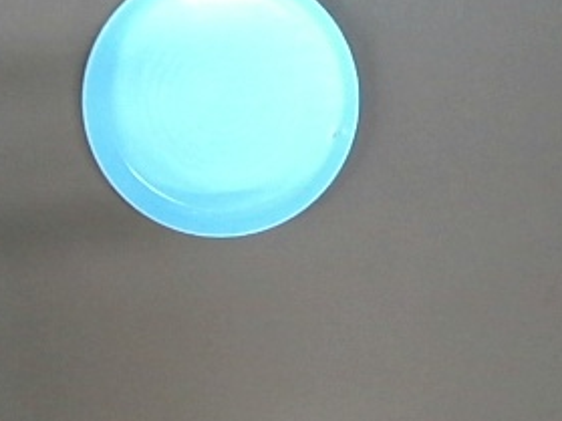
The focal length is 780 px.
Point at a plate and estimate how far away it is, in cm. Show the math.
Position in the image: (220, 97)
Edge pixels: (81, 99), (359, 99)
Size in pixels = 359 − 81 = 278 px
Real size ≈ 18.6 cm
Distance = focal length × real size ÷ size in pixels = 780 × 18.6 ÷ 278 = 52.2 cm
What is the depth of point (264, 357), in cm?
58.2
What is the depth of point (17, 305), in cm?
56.6
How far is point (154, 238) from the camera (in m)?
0.56
